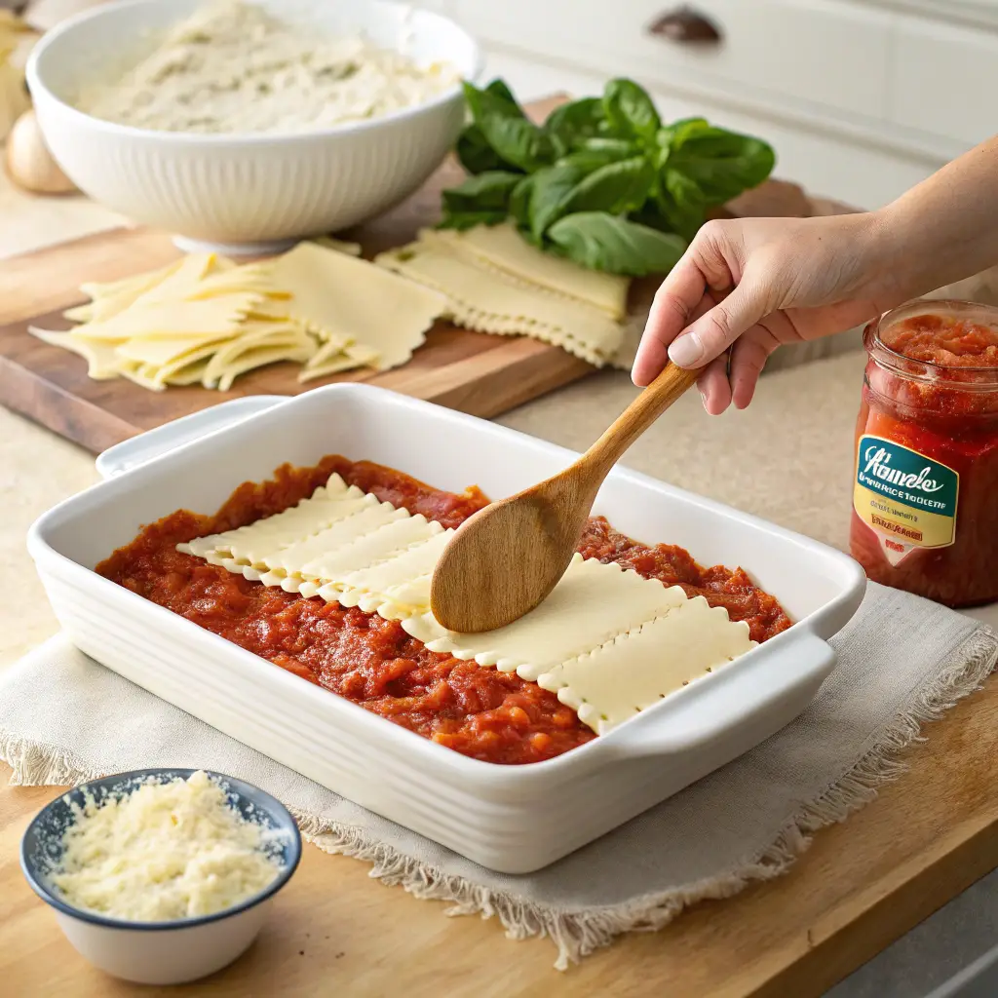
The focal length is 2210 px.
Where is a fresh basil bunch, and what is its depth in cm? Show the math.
Location: (598, 175)
Edges: (464, 167), (760, 181)
Size in the image = √((760 - 464)² + (181 - 167)²) = 296 px
Actual size ≈ 17.4 cm
Distance from the camera = focal length · actual size / size in the image = 2210 · 17.4 / 296 = 129.9 cm
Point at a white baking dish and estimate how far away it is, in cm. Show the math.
Location: (375, 744)
Edges: (28, 540), (806, 702)
Size in the image = √((806 - 28)² + (702 - 540)²) = 795 px
Actual size ≈ 32.0 cm
Distance from the camera = focal length · actual size / size in the image = 2210 · 32.0 / 795 = 89.0 cm
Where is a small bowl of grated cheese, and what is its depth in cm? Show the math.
Location: (161, 869)
Edges: (27, 877), (298, 860)
Size in the image = √((298 - 27)² + (877 - 860)²) = 272 px
Actual size ≈ 9.7 cm
Distance from the camera = focal length · actual size / size in the image = 2210 · 9.7 / 272 = 78.8 cm
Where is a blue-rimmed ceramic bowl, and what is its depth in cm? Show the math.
Location: (171, 938)
Edges: (31, 885), (277, 891)
Size in the image = √((277 - 31)² + (891 - 885)²) = 246 px
Actual size ≈ 8.7 cm
Distance from the camera = focal length · actual size / size in the image = 2210 · 8.7 / 246 = 78.2 cm
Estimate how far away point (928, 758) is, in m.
0.907
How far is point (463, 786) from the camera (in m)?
0.803
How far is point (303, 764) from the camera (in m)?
0.878
